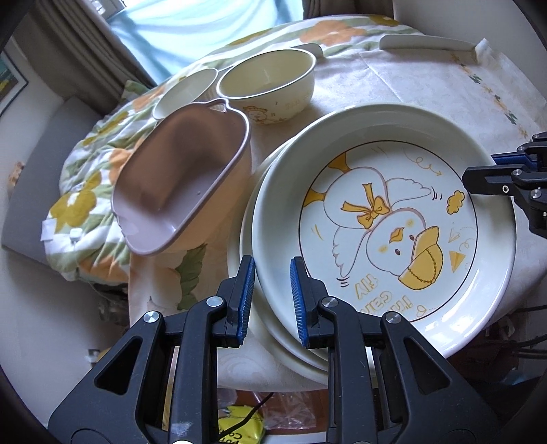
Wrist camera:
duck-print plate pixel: (386, 222)
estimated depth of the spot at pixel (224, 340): 65 mm
